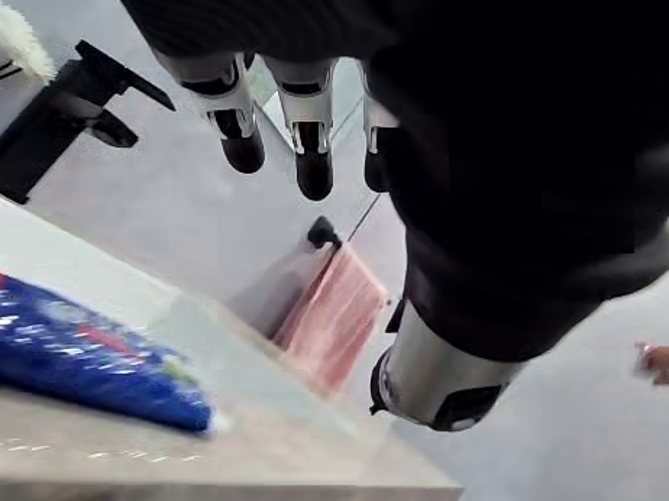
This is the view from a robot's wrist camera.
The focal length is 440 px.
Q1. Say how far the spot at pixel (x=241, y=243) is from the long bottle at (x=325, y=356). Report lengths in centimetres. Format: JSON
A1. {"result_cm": null}

Q2. Can you tell how far the pink towel is from the camera (centimetres)? Format: JSON
A2. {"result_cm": 87.9}

Q3. distance between the spot at pixel (x=275, y=465) and the spot at pixel (x=327, y=368) (centimetres)? Format: JSON
A3. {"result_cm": 76.1}

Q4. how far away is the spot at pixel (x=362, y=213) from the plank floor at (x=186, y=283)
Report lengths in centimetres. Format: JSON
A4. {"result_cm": null}

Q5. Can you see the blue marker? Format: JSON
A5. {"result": false}

Q6. the spot at pixel (x=113, y=226) vs the spot at pixel (x=241, y=481), which is further away
Format: JSON
A6. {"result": "spot at pixel (x=113, y=226)"}

